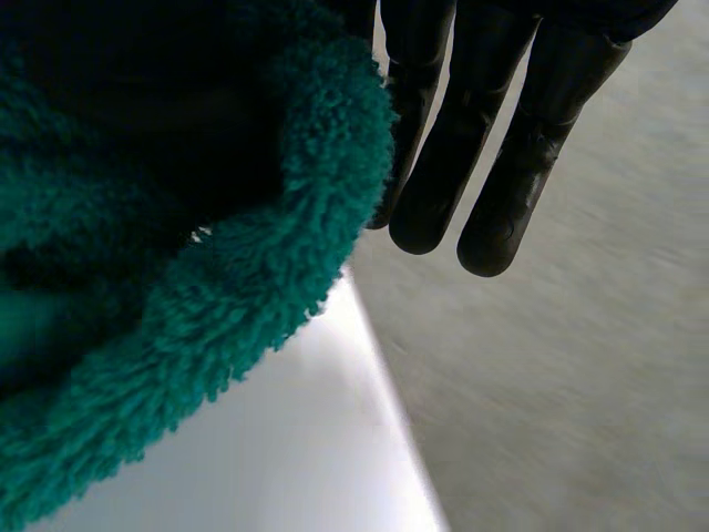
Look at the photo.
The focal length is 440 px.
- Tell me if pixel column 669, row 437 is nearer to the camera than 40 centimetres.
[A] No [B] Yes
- [A] No
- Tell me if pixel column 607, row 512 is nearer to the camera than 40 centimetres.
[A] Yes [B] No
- [B] No
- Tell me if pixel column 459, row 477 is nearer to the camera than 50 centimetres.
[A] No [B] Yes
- [A] No
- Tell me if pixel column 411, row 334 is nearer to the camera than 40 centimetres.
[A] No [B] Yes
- [A] No
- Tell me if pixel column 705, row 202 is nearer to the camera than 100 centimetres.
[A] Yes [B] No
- [A] Yes
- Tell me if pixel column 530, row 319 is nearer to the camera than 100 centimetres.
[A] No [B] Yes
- [B] Yes
